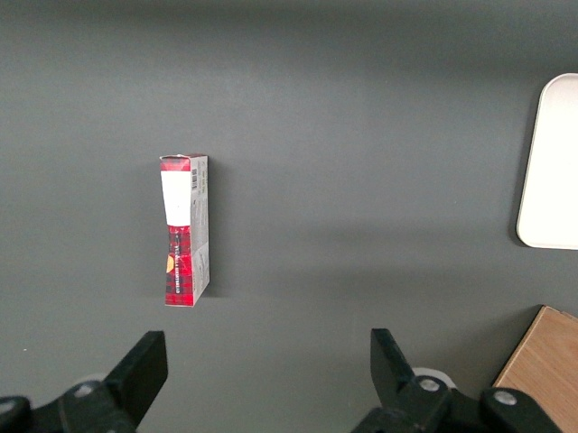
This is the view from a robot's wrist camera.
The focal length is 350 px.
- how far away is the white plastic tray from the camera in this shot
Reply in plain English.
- Its depth is about 54.4 centimetres.
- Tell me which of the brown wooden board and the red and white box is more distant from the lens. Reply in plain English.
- The brown wooden board, by depth.
